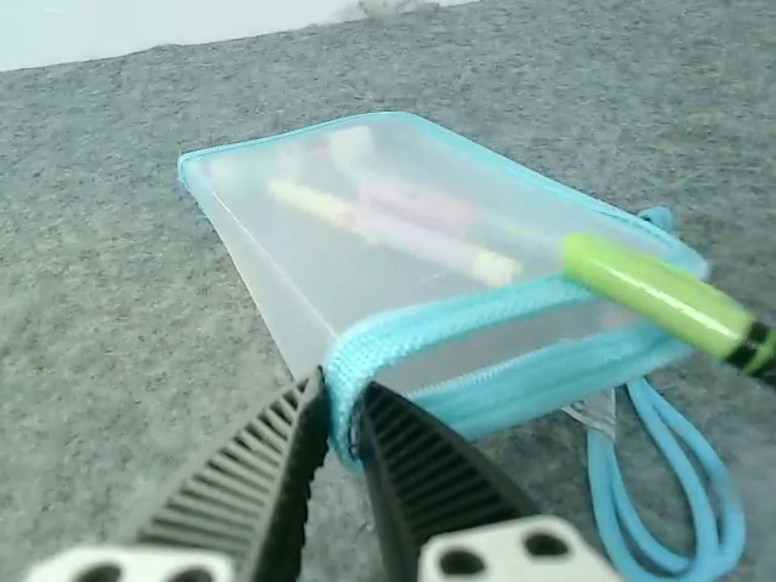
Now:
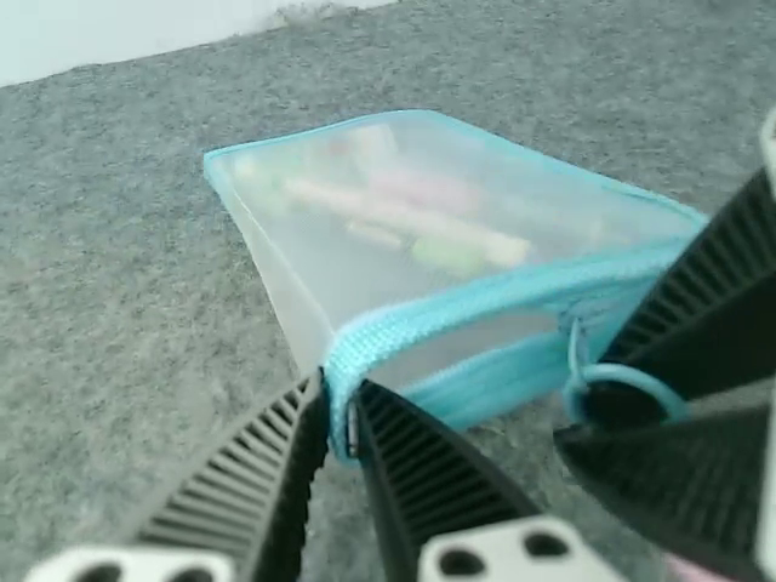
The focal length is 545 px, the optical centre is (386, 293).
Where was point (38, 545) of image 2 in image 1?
[87, 514]
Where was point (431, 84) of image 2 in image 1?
[510, 84]
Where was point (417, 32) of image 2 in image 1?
[499, 31]
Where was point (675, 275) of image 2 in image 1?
moved
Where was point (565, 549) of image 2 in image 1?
on the gripper
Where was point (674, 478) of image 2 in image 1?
on the gripper
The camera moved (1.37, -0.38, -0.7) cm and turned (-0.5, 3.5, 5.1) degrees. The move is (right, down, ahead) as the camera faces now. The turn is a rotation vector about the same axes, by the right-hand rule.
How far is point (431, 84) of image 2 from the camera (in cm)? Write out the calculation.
Match in image 1: (510, 84)
Lens distortion: small
Corrected for the turn = (510, 84) rotated by (0.5, -3.5, -5.1) degrees = (457, 72)
Parallax in x = 457 - 431 = 26 px
Pixels from centre = 457 - 386 = 71 px
Depth = (focal length * move right - pixels from centre * move ahead) / parallax = (545 * 1.37 - 71 * (-0.7)) / 26 = (746.65 - (-49.7)) / 26 = 796.35 / 26 = 30.6 cm
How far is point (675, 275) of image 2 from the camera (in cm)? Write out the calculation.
Match in image 1: it moved, so can't triangulate
Depth ~ 10.4 cm
